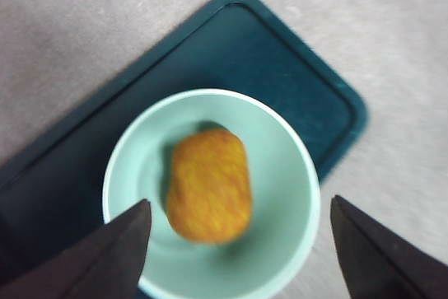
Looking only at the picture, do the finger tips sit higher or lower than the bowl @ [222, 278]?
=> The finger tips are higher in the picture.
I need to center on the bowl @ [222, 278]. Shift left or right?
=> Left!
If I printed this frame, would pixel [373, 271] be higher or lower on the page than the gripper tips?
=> Pixel [373, 271] is lower in the frame.
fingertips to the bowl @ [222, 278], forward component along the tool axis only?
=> Around 69 millimeters forward.
